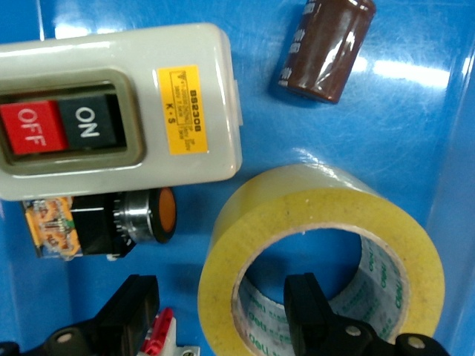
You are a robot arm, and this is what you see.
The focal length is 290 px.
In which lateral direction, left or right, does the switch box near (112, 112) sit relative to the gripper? left
